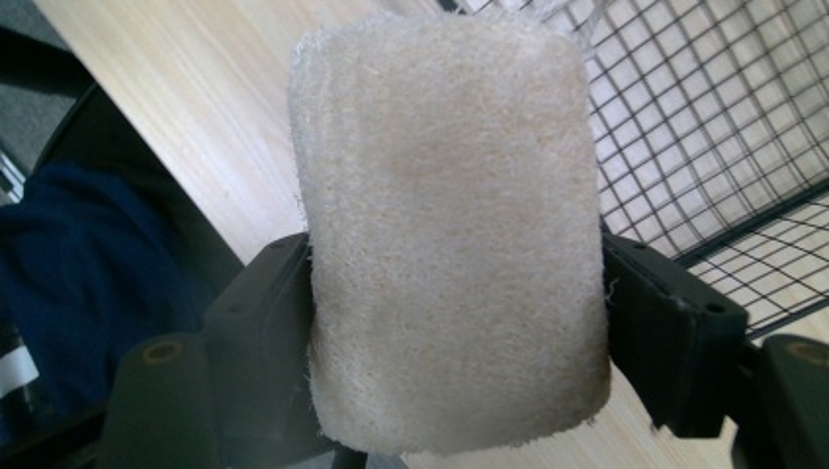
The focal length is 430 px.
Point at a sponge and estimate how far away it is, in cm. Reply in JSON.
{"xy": [450, 225], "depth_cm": 7.2}
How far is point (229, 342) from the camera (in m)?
0.066
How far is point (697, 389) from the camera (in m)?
0.067
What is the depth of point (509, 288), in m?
0.074
